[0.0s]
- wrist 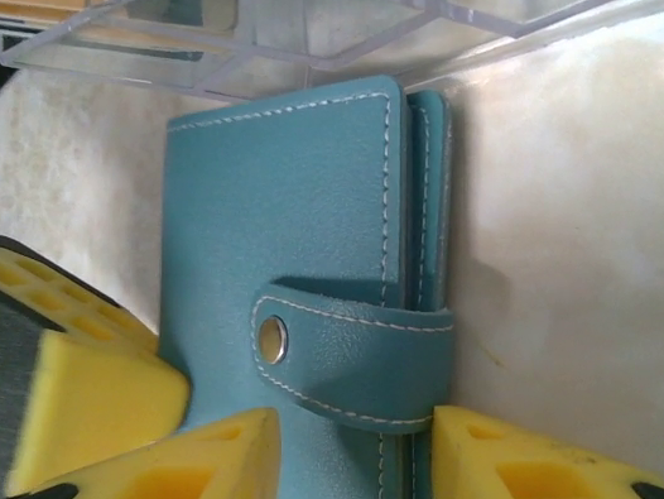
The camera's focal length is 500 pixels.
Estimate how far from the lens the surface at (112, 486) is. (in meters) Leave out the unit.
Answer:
0.07
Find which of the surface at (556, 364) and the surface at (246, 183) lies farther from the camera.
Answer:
surface at (246, 183)
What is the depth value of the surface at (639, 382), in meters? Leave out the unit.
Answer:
0.07
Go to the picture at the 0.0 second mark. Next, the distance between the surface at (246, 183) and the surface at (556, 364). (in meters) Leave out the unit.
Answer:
0.07
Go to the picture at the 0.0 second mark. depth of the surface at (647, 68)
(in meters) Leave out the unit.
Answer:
0.07
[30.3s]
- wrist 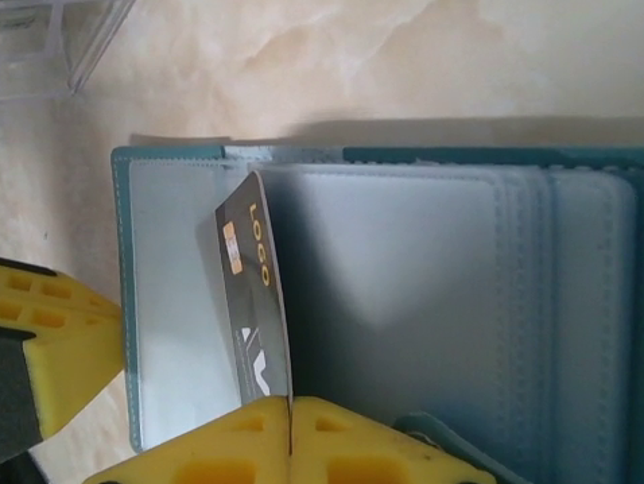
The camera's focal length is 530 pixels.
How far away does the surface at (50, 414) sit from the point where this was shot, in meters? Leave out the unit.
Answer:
0.16
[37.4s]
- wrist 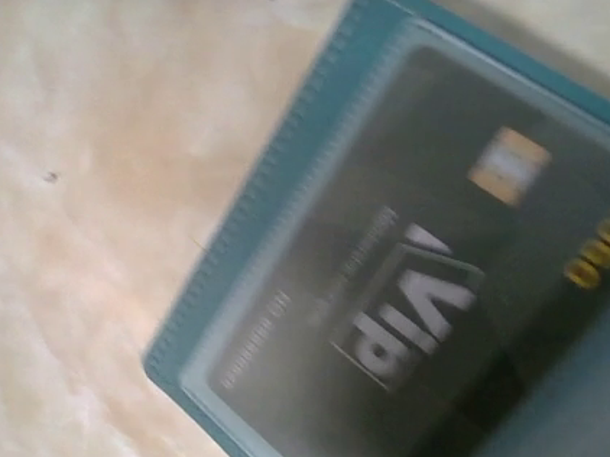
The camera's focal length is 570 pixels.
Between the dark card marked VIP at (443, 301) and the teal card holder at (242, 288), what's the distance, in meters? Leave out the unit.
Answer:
0.04
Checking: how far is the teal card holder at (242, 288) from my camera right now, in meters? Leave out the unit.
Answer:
0.13
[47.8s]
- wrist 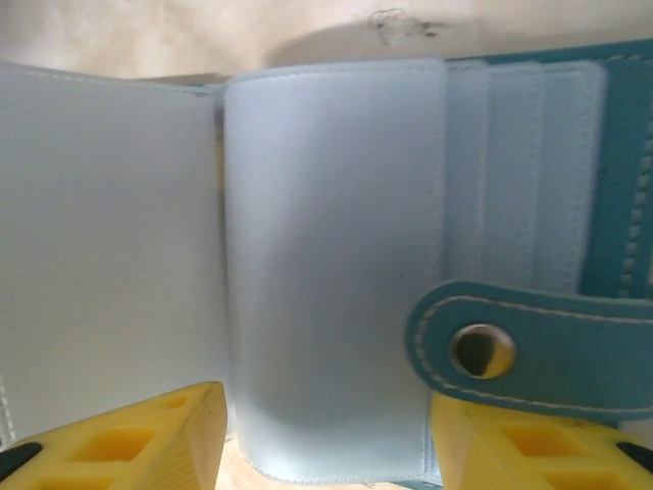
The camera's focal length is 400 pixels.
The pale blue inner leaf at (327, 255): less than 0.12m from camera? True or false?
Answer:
true
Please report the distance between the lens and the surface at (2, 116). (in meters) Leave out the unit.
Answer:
0.07
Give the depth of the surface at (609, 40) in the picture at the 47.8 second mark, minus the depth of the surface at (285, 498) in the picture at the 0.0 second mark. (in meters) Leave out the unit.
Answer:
-0.04
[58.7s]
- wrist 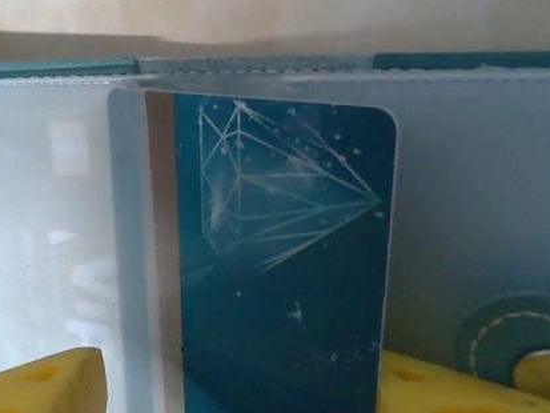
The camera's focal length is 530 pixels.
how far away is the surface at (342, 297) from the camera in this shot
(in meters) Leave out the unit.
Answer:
0.08
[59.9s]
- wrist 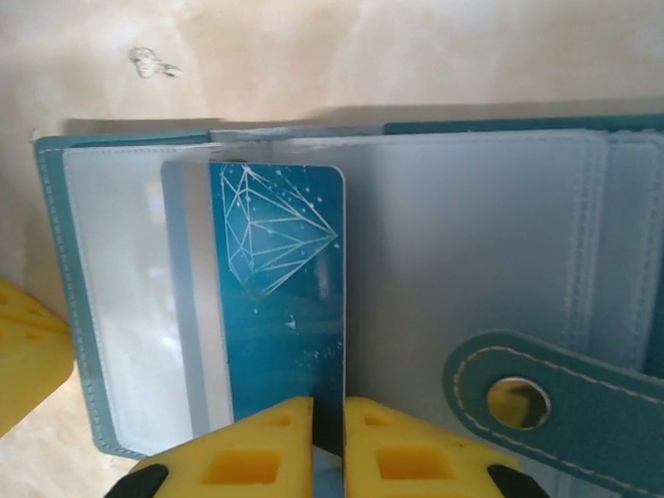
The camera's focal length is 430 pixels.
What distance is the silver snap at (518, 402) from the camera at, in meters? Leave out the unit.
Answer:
0.08
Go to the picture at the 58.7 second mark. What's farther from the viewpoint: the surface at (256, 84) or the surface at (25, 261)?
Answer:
surface at (25, 261)
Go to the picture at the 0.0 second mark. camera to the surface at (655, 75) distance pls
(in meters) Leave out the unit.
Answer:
0.07
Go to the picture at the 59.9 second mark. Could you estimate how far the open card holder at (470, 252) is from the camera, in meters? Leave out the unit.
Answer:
0.09
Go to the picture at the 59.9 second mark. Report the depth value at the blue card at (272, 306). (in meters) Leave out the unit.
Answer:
0.09
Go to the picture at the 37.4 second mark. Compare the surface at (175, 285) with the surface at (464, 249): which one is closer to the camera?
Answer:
surface at (464, 249)
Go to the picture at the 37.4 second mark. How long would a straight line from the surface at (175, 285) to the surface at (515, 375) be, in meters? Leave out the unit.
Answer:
0.09
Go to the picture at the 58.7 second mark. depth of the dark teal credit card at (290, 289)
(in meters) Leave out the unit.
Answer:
0.08
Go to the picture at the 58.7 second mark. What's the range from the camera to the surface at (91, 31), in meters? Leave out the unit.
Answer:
0.10
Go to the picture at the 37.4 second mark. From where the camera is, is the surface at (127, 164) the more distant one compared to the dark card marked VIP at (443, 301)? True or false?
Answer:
true
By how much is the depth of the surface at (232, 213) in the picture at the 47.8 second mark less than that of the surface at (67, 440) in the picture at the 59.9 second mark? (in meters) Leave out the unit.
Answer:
0.07
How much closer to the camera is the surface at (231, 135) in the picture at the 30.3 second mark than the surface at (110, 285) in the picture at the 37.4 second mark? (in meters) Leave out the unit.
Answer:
0.04
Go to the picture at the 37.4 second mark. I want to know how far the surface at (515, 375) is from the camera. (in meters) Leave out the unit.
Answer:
0.10
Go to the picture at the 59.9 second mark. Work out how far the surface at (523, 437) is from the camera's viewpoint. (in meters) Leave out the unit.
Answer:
0.08
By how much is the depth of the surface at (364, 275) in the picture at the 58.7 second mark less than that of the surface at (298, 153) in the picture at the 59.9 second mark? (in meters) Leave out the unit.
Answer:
0.02
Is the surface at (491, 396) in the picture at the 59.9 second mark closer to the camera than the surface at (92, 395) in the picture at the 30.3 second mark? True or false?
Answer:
true
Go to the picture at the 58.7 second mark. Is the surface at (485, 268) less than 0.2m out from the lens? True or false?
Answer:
true
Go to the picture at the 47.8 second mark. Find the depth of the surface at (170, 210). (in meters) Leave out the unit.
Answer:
0.09
